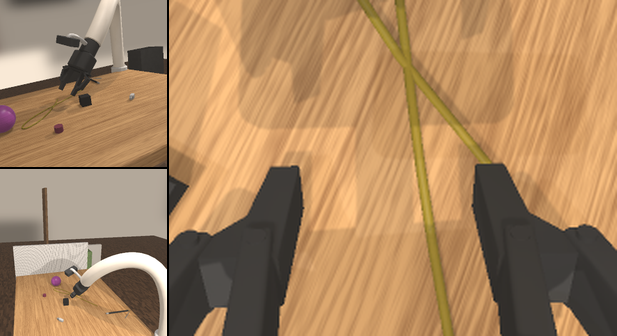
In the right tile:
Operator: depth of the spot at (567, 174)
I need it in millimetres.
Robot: 204mm, roughly.
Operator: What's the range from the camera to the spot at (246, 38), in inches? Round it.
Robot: 7in from the camera.
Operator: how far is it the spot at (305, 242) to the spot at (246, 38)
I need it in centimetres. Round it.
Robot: My estimate is 7cm.
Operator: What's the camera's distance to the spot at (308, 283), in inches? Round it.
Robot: Somewhere near 7in.
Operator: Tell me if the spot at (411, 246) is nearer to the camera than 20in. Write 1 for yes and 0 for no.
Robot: 1
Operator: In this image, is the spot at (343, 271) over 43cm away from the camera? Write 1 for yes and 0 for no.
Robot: 0
